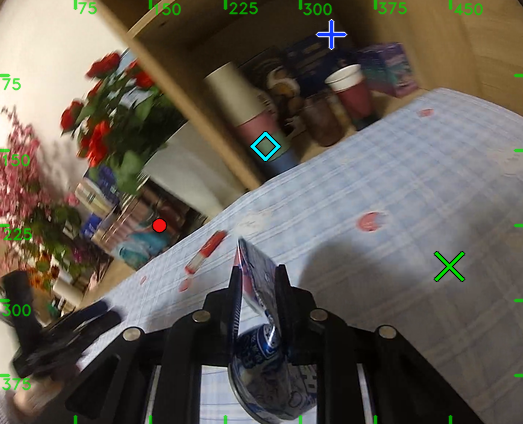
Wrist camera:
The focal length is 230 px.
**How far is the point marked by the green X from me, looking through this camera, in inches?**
4.8 inches

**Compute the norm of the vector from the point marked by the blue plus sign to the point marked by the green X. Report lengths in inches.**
24.0 inches

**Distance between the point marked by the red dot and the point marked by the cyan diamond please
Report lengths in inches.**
11.3 inches

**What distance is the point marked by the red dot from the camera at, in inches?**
18.6 inches

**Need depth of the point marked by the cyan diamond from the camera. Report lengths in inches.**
15.3 inches

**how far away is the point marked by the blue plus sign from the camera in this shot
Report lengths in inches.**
17.4 inches

